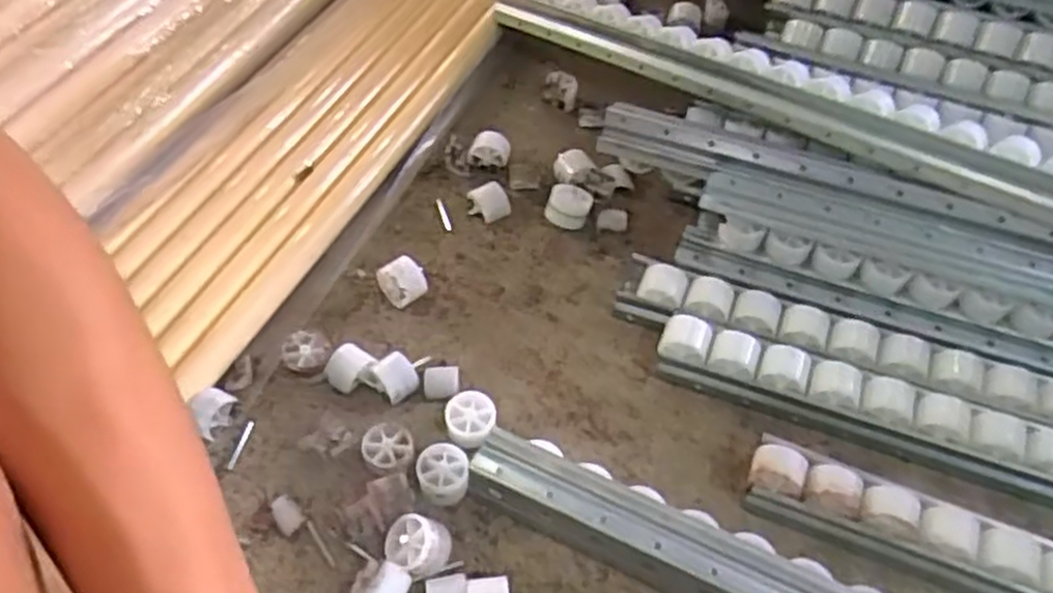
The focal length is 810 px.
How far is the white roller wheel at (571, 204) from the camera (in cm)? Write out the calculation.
Edges: (576, 185), (559, 227)
True size: about 3.9 cm
Apparent size = sqrt((576 - 559)^2 + (227 - 185)^2) = 45 px
Depth = focal length * true size / apparent size = 810 * 3.9 / 45 = 70.2 cm
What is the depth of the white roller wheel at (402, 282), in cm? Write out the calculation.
Edges: (388, 262), (414, 301)
True size: about 3.7 cm
Apparent size = sqrt((414 - 388)^2 + (301 - 262)^2) = 47 px
Depth = focal length * true size / apparent size = 810 * 3.7 / 47 = 63.8 cm
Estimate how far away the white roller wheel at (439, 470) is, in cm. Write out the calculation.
Edges: (442, 442), (442, 506)
True size: about 4.4 cm
Apparent size = 506 - 442 = 64 px
Depth = focal length * true size / apparent size = 810 * 4.4 / 64 = 55.7 cm
